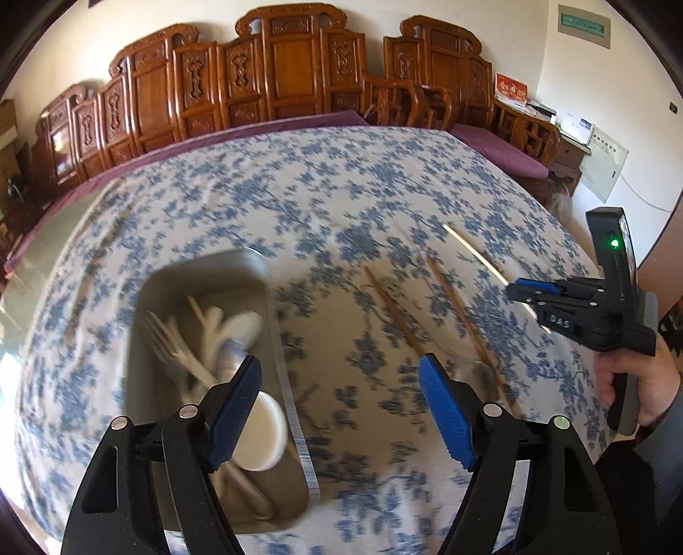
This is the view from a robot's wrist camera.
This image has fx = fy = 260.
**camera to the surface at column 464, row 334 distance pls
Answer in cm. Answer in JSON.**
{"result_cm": 22.5}

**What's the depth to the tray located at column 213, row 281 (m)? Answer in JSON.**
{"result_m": 0.227}

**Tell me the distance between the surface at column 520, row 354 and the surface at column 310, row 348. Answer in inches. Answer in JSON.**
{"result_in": 8.0}

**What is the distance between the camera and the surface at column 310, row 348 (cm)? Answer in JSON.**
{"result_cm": 21.6}

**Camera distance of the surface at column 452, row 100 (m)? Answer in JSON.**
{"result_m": 0.637}

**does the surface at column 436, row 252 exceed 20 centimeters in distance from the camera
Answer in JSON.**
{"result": true}

